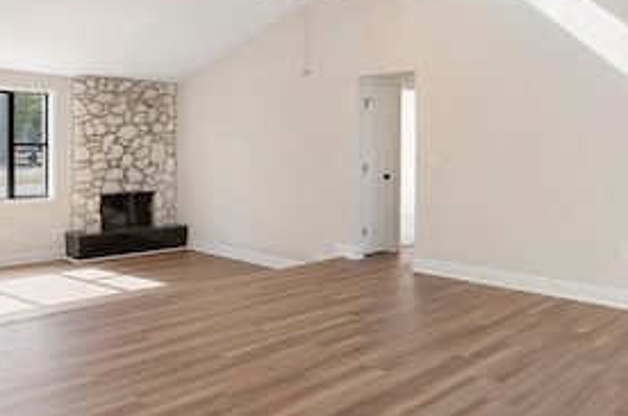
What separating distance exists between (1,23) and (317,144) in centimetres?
384

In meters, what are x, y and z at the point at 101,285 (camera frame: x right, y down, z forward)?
(-2.47, 0.85, 7.16)

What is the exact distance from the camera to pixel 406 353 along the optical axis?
13.6 feet

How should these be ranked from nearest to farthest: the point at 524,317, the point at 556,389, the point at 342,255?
the point at 556,389, the point at 524,317, the point at 342,255

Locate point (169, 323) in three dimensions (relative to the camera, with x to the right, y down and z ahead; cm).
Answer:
(-110, 85, 472)

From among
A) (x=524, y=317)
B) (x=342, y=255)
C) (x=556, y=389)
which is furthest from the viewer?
(x=342, y=255)

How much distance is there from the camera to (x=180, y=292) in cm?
562

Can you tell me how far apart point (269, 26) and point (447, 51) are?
9.24 ft

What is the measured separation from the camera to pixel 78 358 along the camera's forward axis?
4.01 meters

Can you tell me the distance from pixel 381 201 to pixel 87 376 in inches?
183

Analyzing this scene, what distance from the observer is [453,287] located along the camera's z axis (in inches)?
234

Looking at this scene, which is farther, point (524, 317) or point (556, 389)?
point (524, 317)

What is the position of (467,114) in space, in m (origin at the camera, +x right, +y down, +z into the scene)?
(1.54, -0.97, 6.07)

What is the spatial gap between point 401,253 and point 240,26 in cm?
362

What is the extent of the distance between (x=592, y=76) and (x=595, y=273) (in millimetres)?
1717

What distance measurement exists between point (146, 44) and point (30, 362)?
4.98m

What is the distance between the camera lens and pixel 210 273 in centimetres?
789

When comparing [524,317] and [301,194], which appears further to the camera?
[301,194]

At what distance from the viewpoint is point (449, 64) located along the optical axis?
6.15 meters

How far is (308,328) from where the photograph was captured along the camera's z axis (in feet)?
15.2

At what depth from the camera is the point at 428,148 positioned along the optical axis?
6400 mm

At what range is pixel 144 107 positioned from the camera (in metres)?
9.22
